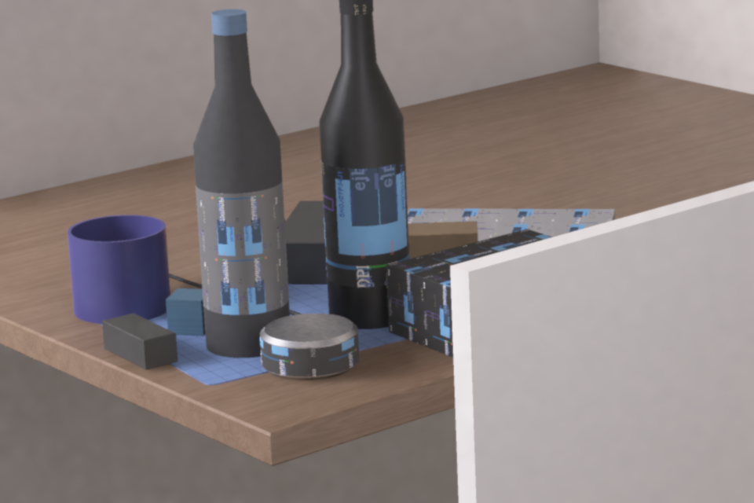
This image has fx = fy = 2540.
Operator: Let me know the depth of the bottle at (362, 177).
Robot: Somewhere near 7.4 ft.
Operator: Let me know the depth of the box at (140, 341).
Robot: Somewhere near 7.3 ft.
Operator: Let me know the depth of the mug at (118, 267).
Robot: Somewhere near 7.6 ft.
